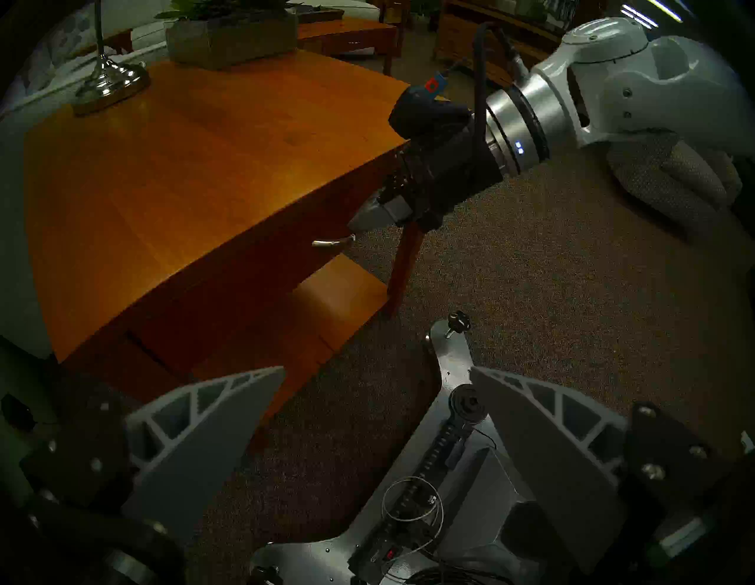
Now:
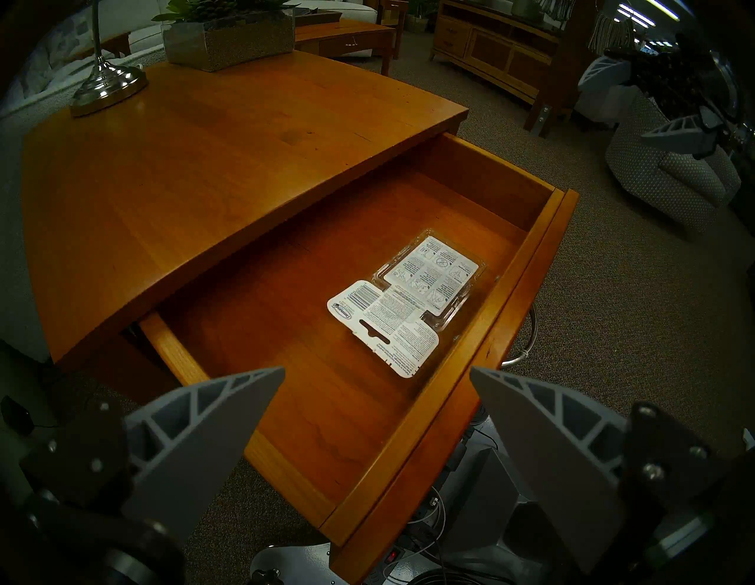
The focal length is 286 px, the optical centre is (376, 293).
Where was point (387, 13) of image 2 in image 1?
[389, 11]
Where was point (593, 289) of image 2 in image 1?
[593, 290]
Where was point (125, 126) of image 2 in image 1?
[128, 125]
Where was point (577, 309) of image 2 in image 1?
[577, 310]
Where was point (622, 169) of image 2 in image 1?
[623, 170]
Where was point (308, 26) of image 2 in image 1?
[310, 24]
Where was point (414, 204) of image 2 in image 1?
hidden
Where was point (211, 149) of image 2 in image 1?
[214, 150]
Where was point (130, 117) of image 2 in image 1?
[133, 116]
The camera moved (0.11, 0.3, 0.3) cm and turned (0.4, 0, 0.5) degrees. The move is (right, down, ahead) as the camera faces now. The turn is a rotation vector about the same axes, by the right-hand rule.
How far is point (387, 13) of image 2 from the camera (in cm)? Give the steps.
Match in image 1: (389, 11)
Lens distortion: too large to triangulate
Estimated depth ≈ 261.5 cm
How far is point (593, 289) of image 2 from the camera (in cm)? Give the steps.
Match in image 1: (593, 290)
Lens distortion: too large to triangulate
Estimated depth ≈ 108.8 cm
